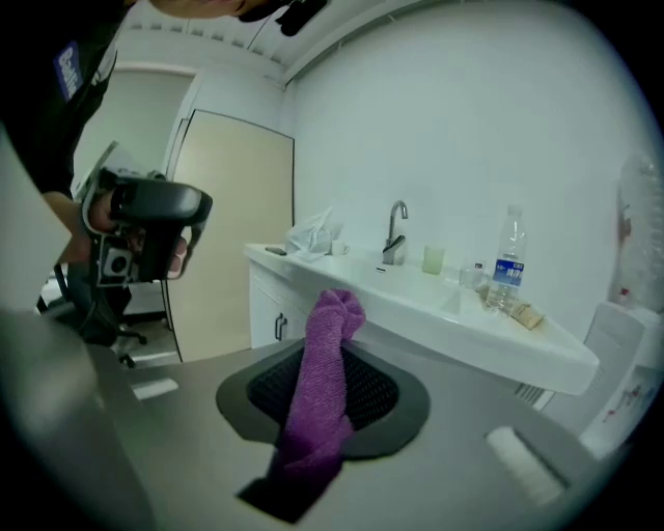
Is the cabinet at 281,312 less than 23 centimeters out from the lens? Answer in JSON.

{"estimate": false}

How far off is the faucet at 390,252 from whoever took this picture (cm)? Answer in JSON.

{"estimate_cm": 60.2}

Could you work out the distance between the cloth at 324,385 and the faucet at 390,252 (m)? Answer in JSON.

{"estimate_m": 0.591}

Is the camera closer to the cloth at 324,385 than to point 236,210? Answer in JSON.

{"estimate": true}

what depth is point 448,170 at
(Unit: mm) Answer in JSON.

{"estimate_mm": 496}

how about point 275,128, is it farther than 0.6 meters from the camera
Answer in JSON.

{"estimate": true}

